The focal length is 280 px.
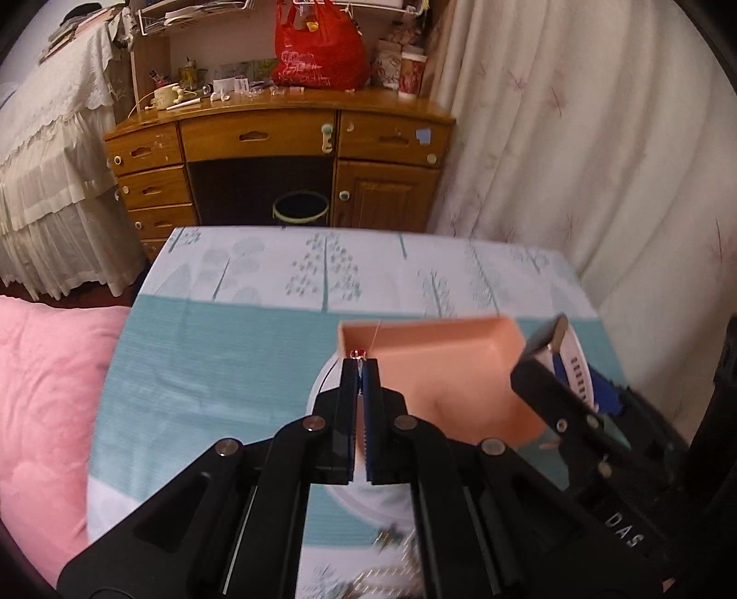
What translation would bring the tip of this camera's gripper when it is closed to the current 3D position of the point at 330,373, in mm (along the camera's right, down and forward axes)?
(-28, 44, 127)

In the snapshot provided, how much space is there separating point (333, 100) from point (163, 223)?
0.83 metres

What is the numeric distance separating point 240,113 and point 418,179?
0.66 meters

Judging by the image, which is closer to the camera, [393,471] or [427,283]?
[393,471]

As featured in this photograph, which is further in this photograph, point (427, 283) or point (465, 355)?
point (427, 283)

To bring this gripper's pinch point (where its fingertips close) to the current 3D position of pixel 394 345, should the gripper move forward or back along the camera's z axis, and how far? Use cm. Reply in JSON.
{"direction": "forward", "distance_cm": 14.6}

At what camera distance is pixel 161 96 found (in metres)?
0.70

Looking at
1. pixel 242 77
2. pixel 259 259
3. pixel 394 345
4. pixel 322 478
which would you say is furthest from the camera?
pixel 242 77

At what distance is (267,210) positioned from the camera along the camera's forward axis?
1110 mm

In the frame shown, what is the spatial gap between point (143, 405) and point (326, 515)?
202 millimetres

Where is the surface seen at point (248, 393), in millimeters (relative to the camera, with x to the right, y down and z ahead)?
(-103, 95, 233)

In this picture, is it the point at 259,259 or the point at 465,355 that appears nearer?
the point at 465,355

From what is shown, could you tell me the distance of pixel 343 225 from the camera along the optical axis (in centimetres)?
107.5

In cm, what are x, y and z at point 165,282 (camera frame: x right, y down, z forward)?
(-25.0, -1.0, 30.0)

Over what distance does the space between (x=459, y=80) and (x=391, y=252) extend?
79.1cm

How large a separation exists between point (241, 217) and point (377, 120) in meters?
0.69

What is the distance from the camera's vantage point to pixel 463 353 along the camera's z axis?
28.5 cm

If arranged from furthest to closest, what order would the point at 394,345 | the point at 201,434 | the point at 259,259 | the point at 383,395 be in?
the point at 259,259 → the point at 394,345 → the point at 201,434 → the point at 383,395

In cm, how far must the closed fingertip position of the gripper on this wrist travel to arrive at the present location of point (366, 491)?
14.4

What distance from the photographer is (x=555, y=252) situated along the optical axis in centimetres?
44.9

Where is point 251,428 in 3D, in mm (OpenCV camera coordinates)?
(-95, 121, 213)

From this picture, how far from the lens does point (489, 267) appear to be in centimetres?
38.7

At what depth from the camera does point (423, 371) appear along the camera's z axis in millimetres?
269

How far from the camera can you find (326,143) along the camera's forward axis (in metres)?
0.83

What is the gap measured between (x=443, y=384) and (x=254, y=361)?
187 millimetres

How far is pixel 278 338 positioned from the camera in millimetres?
275

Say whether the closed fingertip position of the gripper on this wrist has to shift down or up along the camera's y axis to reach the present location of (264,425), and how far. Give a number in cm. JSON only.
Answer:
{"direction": "down", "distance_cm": 8.3}
